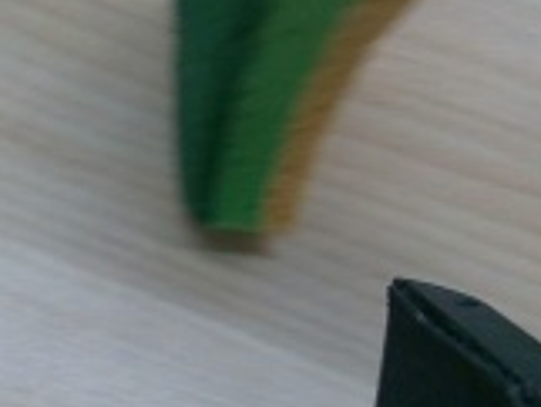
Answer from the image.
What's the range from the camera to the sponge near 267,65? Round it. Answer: 5 inches
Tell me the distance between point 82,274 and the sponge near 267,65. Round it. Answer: 3 inches
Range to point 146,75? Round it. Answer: 8 inches
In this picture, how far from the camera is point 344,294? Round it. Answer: 7 inches
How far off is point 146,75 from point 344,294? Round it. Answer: 3 inches
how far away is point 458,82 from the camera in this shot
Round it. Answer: 9 inches
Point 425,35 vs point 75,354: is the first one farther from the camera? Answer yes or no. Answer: yes
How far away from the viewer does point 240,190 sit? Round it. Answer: 6 inches
